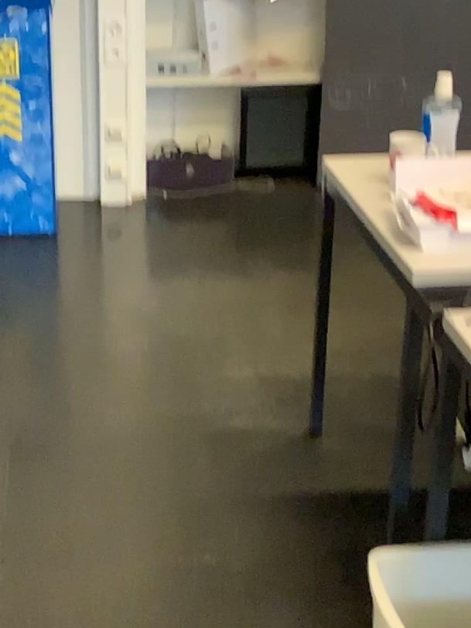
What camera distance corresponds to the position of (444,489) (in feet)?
9.30

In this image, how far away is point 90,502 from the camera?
2.91 metres

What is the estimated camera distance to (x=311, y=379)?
318cm

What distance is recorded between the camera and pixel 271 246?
4.67m

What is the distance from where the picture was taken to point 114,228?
15.9ft

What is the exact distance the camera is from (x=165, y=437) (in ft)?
10.6

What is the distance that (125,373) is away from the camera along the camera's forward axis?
11.8ft

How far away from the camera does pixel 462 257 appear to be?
7.64 feet

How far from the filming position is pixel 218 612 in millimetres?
2511
